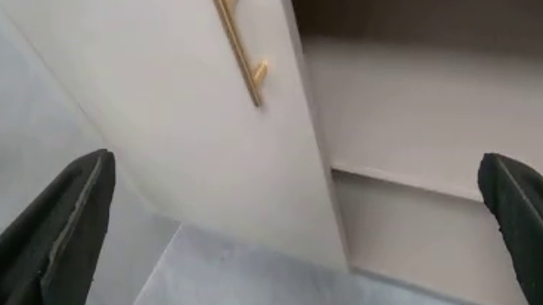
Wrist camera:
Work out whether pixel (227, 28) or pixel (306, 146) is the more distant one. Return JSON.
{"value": "pixel (306, 146)"}
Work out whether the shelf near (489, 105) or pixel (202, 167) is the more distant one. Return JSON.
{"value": "pixel (202, 167)"}
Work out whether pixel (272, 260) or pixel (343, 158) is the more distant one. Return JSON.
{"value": "pixel (272, 260)"}
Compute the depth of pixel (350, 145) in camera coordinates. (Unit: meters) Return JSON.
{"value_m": 0.559}
